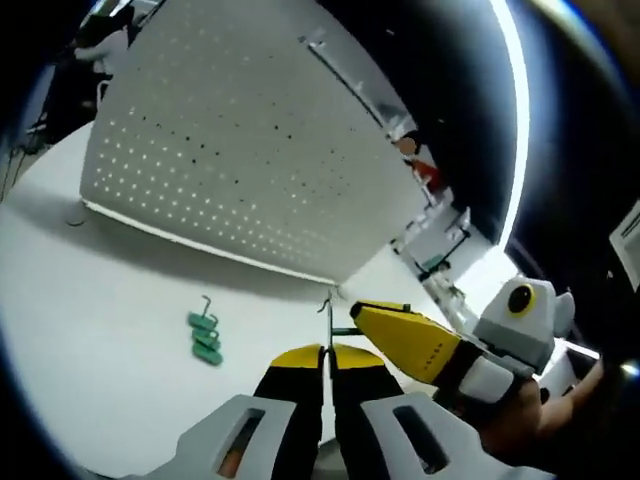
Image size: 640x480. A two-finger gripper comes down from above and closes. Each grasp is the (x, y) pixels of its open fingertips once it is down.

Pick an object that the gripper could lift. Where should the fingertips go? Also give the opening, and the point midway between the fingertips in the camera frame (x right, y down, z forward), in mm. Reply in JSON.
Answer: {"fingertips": [[201, 363], [211, 312]], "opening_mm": 89, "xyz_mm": [-165, 129, 248]}

